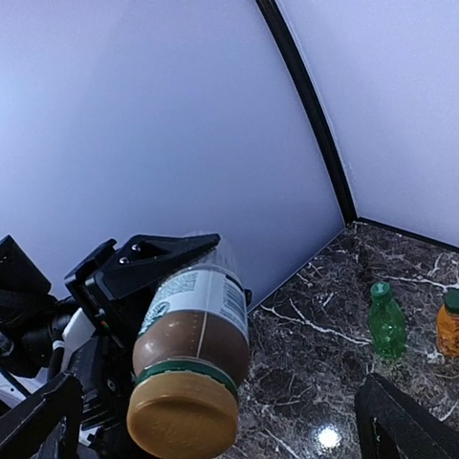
After rotating the image 360 degrees, does the tan cap @ (183, 413) appear to the left of the green bottle @ (386, 319)?
=> yes
To centre the green bottle @ (386, 319) by extending the frame, which side should I extend, left or right?
=> right
If you moved straight from the lens to each object at the same pace, which trip, to the tan cap @ (183, 413) or the green bottle @ (386, 319), would be slower?
=> the green bottle
